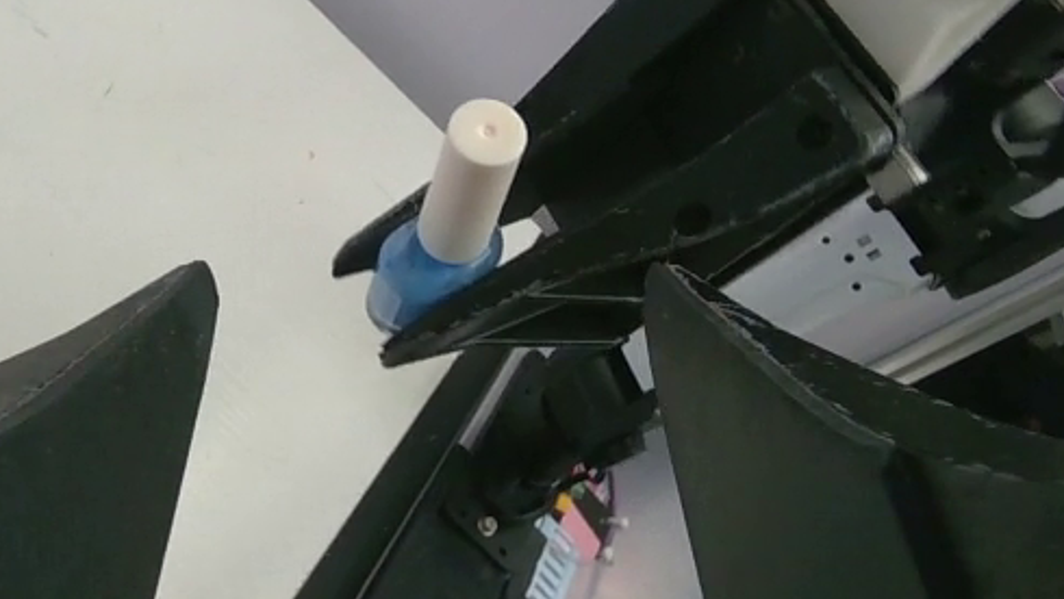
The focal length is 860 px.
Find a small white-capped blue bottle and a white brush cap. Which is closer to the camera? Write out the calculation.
Small white-capped blue bottle: at (448, 246), depth ≈ 18.9 cm
White brush cap: at (487, 135), depth ≈ 16.3 cm
Compare the depths: 16.3 < 18.9
Closer to the camera: white brush cap
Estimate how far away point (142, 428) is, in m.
0.115
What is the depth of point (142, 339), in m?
0.114
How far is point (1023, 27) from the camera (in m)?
0.234
